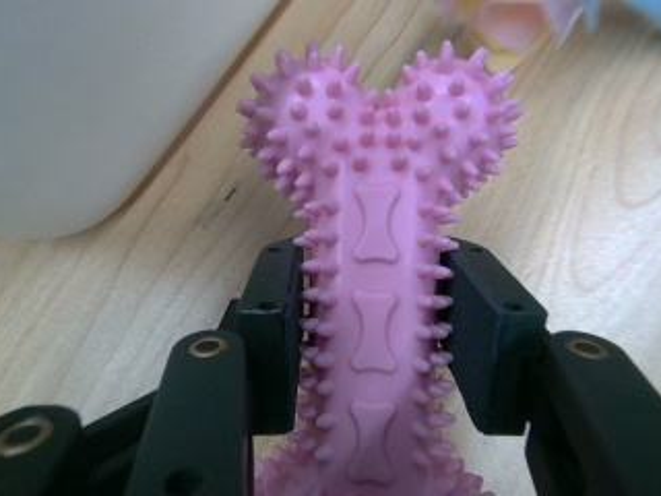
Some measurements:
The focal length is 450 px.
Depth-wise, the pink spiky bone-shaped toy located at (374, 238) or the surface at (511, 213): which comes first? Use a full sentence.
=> Out of the pink spiky bone-shaped toy located at (374, 238) and the surface at (511, 213), closest to the camera is the pink spiky bone-shaped toy located at (374, 238).
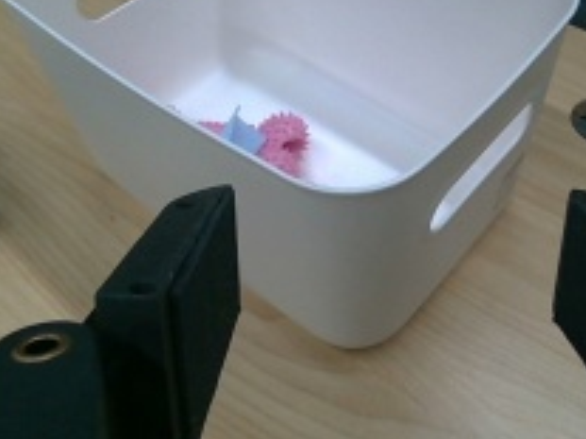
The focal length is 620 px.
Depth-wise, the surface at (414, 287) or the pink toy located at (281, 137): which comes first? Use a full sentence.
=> Out of the surface at (414, 287) and the pink toy located at (281, 137), closest to the camera is the surface at (414, 287).
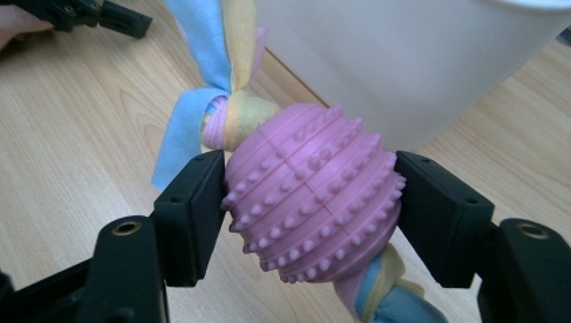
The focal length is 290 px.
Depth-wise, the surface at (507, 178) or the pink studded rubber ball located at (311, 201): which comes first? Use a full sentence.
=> Out of the surface at (507, 178) and the pink studded rubber ball located at (311, 201), closest to the camera is the pink studded rubber ball located at (311, 201).
